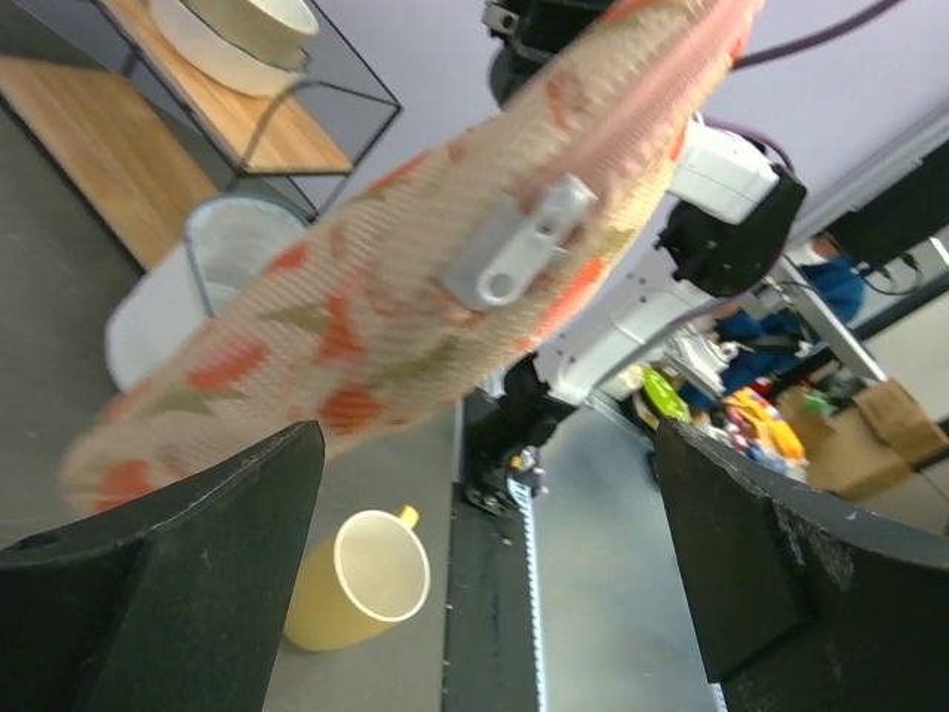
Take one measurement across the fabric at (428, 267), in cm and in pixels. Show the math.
True size ~ 8.6 cm
Endpoints: (369, 187), (503, 367)
Size in pixels = sqrt((503 - 369)**2 + (367 - 187)**2) = 224 px
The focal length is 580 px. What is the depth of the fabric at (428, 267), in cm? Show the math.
Depth = focal length * true size / size in pixels = 580 * 8.6 / 224 = 22.3 cm
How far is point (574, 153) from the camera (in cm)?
18.2
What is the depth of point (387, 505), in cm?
58.9
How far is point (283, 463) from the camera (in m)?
0.122
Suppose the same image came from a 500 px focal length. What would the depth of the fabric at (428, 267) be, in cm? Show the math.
Depth = focal length * true size / size in pixels = 500 * 8.6 / 224 = 19.2 cm
